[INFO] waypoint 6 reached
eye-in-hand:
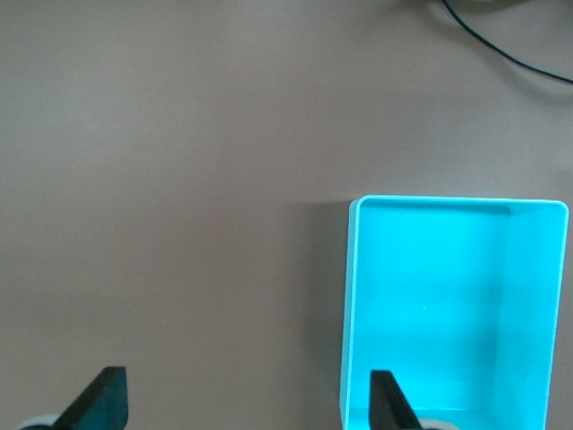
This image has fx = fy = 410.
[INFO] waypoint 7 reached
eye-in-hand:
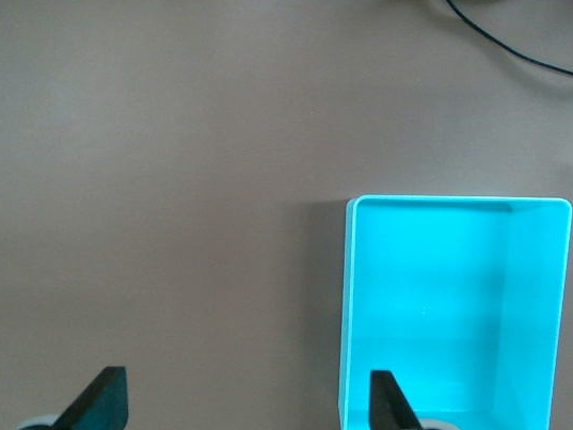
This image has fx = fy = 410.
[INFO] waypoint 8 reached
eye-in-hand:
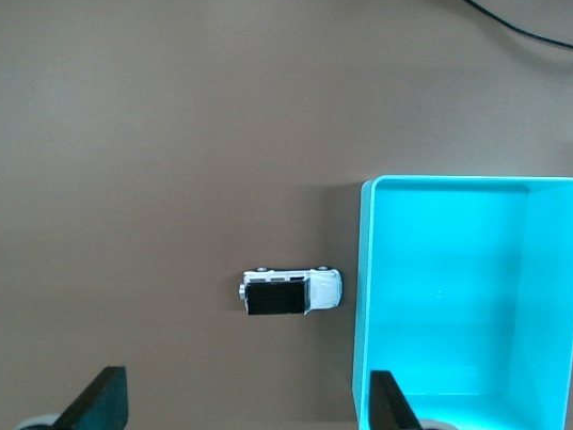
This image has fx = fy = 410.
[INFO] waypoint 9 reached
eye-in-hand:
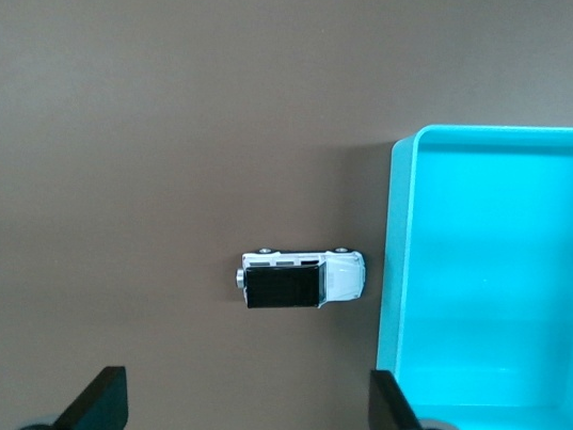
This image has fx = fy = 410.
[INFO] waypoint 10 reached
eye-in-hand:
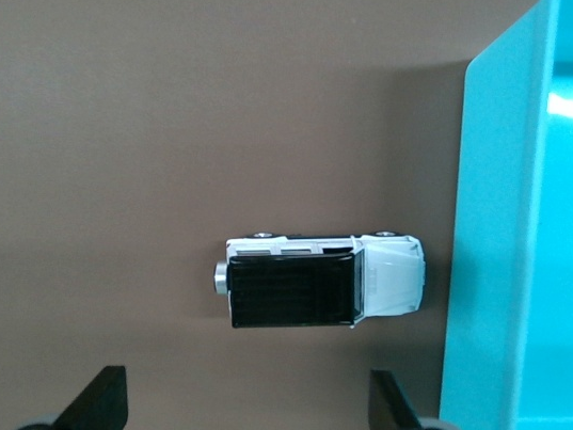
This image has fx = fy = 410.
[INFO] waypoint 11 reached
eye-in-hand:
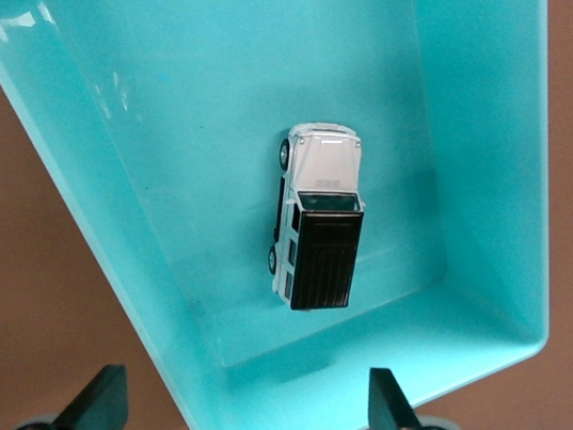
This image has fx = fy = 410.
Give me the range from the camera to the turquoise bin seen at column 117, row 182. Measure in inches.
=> 9.6
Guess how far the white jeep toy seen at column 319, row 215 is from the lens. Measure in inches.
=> 10.2
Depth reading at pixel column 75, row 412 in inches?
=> 4.5
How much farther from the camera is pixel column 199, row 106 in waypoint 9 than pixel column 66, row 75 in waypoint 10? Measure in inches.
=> 5.9
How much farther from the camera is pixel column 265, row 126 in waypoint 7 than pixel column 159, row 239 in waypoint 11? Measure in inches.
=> 9.7
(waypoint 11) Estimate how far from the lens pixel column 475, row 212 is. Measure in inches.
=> 11.7
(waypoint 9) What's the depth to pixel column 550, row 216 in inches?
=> 17.3
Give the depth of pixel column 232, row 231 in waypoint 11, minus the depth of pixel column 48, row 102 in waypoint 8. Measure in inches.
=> -8.5
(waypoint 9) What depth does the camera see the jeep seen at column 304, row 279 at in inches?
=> 15.6
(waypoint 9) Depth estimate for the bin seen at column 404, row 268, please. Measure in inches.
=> 13.6
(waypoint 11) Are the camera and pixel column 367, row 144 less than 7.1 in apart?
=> Nope
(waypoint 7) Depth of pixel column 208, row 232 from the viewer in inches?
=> 21.5
